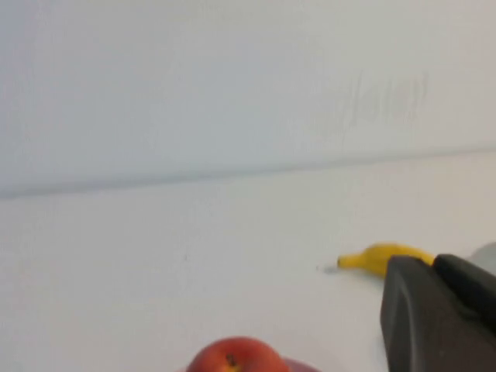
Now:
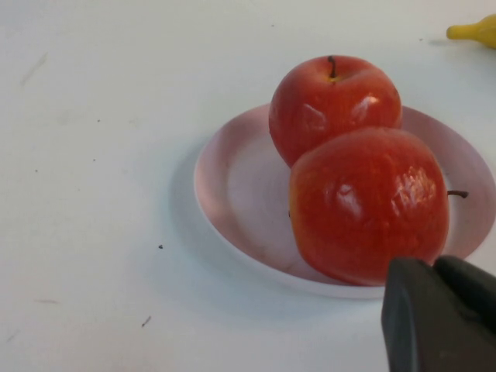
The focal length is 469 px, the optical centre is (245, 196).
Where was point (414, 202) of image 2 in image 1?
out of view
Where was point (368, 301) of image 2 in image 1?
out of view
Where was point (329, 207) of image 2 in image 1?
out of view
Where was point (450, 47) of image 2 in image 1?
[341, 274]
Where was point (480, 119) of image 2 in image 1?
[374, 359]
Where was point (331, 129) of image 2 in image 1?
out of view
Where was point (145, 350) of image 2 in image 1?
out of view
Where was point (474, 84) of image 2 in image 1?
[366, 315]
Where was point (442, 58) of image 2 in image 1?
[336, 287]
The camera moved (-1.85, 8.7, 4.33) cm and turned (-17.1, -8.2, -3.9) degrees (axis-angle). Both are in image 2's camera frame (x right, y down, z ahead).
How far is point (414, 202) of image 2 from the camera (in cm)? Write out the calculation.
Match in image 1: out of view, so can't triangulate
Estimated depth ≈ 20.3 cm
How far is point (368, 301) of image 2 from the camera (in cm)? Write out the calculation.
Match in image 1: out of view, so can't triangulate
Estimated depth ≈ 25.2 cm
